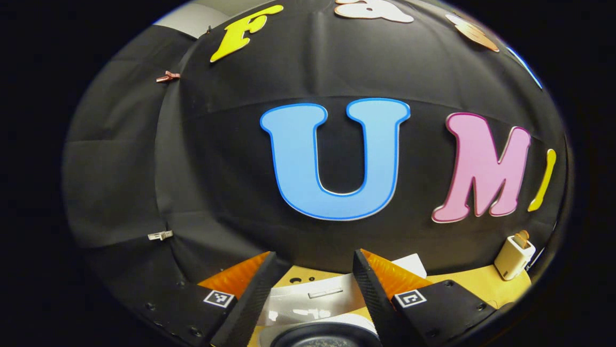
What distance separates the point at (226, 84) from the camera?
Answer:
41.5 centimeters
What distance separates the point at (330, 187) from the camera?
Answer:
39.6 centimeters
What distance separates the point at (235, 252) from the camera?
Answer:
59.4 centimeters
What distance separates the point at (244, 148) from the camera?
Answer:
44.7 centimeters
